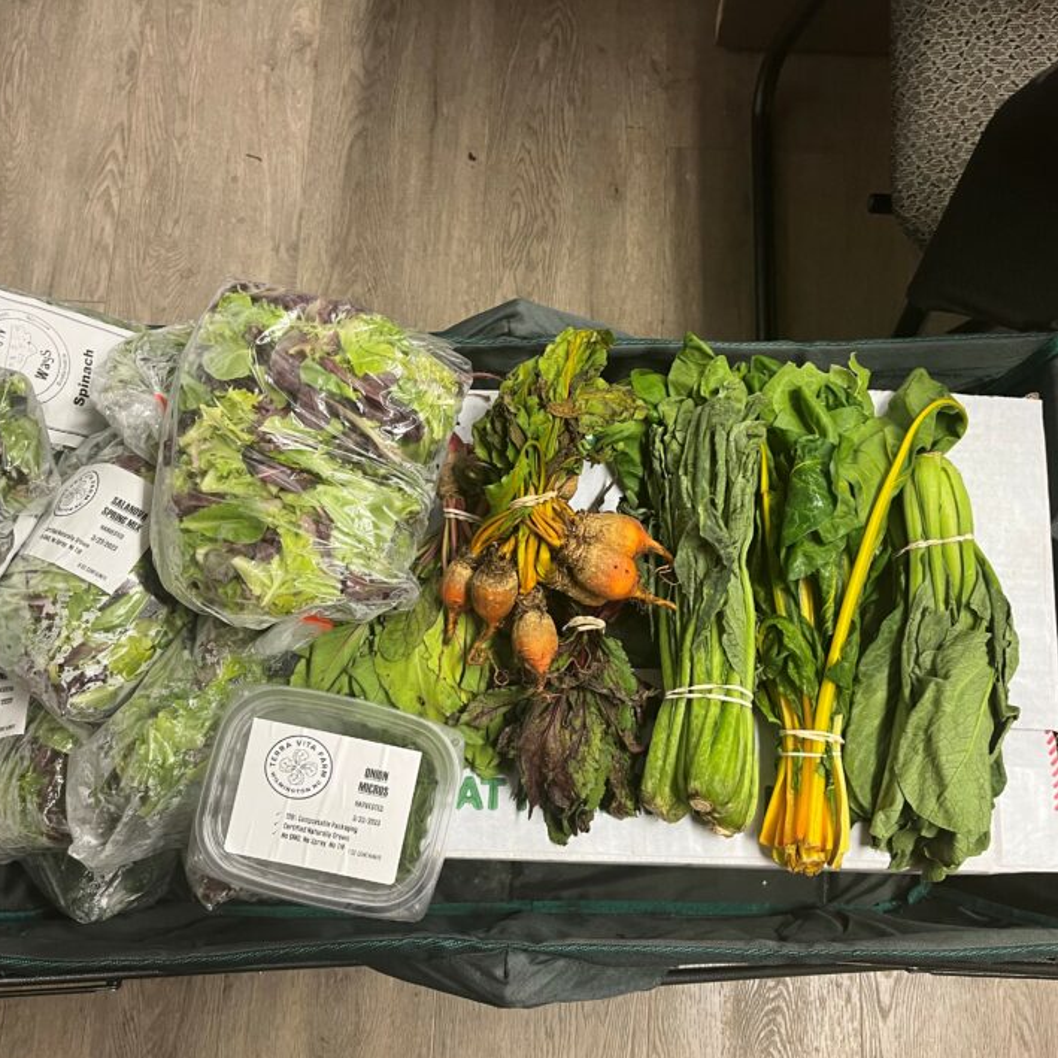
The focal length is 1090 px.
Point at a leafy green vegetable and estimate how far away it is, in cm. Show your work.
Position in the image: (825, 572)
Edges: (797, 870), (852, 357)
Size in pixels = √((852 − 797)² + (870 − 357)²) = 516 px
Actual size ≈ 34.4 cm
Depth = focal length × actual size ÷ size in pixels = 1090 × 34.4 ÷ 516 = 72.7 cm
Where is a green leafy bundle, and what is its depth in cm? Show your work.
Position in the image: (702, 588)
Edges: (702, 340), (720, 831)
Size in pixels = √((720 − 702)² + (831 − 340)²) = 491 px
Actual size ≈ 32.0 cm
Depth = focal length × actual size ÷ size in pixels = 1090 × 32.0 ÷ 491 = 71.0 cm
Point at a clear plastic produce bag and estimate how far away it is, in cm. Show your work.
Position in the image: (299, 457)
Edges: (243, 625), (351, 308)
Size in pixels = √((351 − 243)² + (625 − 308)²) = 335 px
Actual size ≈ 20.3 cm
Depth = focal length × actual size ÷ size in pixels = 1090 × 20.3 ÷ 335 = 66.1 cm
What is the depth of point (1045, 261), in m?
0.831
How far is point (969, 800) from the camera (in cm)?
67.8
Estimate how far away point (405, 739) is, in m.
0.719
